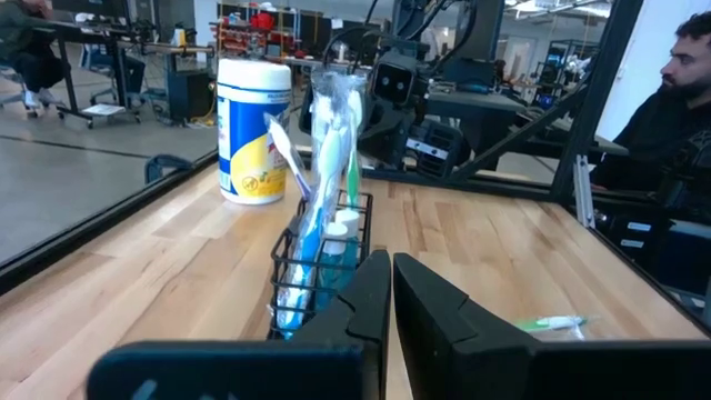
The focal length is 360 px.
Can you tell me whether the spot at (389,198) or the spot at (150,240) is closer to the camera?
The spot at (150,240)
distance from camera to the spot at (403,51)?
41.4cm
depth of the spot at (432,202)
62.9cm
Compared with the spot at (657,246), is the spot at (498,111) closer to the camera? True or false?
False
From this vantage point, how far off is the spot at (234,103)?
48.7cm
